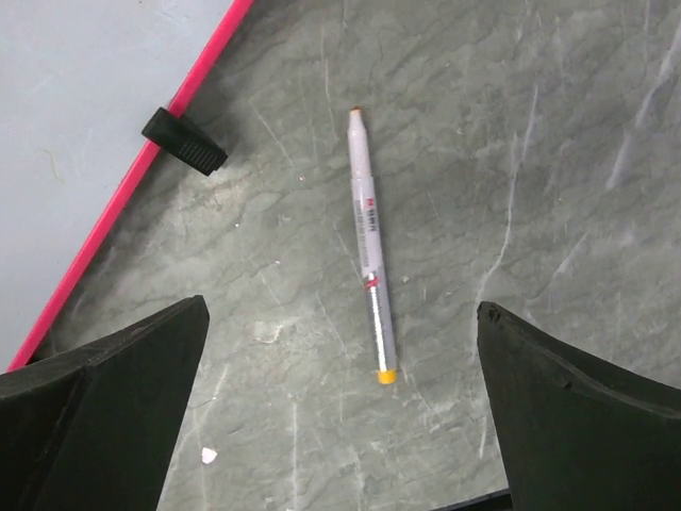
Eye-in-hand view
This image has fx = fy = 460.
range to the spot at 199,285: 23.1 centimetres
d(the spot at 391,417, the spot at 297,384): 5.2 centimetres
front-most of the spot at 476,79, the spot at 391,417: the spot at 476,79
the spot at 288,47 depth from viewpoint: 20.3 centimetres
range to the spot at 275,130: 21.1 centimetres
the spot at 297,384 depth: 24.0 centimetres
